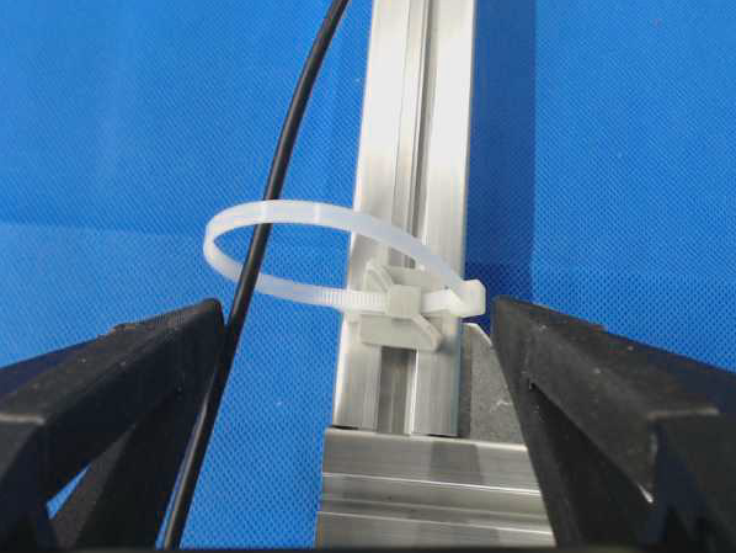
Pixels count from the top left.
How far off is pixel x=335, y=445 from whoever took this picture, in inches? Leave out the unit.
7

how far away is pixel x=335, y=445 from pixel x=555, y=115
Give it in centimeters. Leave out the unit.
13

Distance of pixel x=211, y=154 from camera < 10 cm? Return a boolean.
false

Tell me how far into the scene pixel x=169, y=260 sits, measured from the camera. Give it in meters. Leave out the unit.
0.23

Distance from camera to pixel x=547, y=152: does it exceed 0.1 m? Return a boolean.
true

